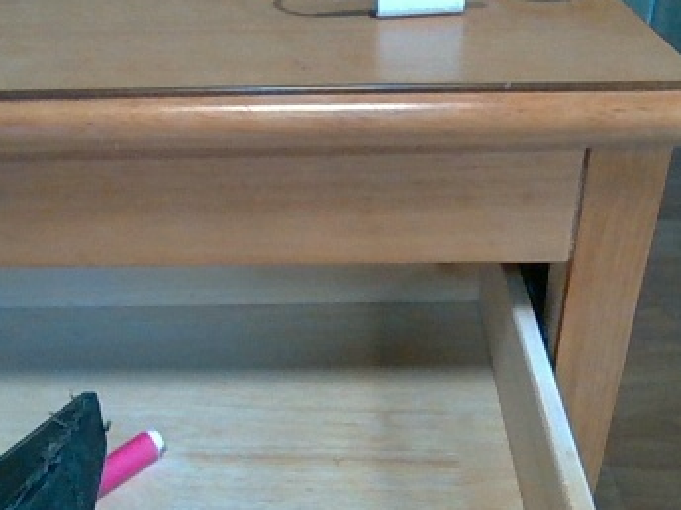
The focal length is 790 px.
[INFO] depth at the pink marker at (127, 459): 40.9 centimetres.
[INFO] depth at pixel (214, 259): 37.6 centimetres.
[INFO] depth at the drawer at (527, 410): 36.9 centimetres.
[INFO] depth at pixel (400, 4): 41.3 centimetres.
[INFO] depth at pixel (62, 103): 32.5 centimetres.
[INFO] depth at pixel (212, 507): 39.3 centimetres.
